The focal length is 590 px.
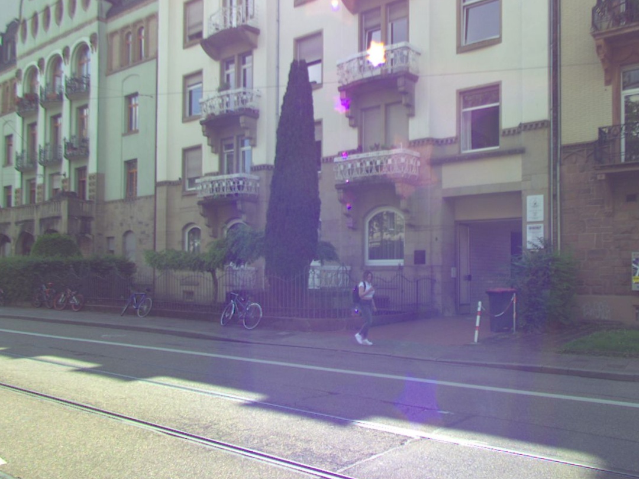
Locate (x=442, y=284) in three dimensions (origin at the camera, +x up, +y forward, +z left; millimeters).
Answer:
(-1428, 19115, -4043)

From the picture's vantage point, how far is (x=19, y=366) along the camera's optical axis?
32.0ft

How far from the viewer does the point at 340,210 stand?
73.5 ft

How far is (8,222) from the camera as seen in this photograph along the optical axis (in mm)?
36279

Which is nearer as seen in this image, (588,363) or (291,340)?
(588,363)

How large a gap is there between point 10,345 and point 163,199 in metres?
16.9

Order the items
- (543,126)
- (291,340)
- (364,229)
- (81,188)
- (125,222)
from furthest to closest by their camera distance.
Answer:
(81,188)
(125,222)
(364,229)
(543,126)
(291,340)

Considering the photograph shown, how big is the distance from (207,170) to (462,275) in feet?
42.1

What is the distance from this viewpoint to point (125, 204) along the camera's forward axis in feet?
104

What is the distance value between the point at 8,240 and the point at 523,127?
102ft

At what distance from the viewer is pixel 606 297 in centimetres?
1600

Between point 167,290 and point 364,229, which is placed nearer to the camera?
point 364,229

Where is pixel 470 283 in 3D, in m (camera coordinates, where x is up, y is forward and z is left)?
(-1.49, 20.39, -5.28)

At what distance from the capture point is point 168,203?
29.2 metres

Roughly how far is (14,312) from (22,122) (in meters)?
19.7

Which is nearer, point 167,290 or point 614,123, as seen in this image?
point 614,123

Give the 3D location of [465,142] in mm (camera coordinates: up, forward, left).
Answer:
(3160, 19802, -4926)

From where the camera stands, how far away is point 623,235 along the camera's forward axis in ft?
51.9

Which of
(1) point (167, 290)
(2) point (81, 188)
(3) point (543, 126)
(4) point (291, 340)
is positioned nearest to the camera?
(4) point (291, 340)

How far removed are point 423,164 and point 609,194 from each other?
5.98m

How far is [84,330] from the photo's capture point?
55.1ft

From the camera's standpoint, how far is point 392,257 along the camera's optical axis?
2114 cm

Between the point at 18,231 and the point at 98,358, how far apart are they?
90.9 ft
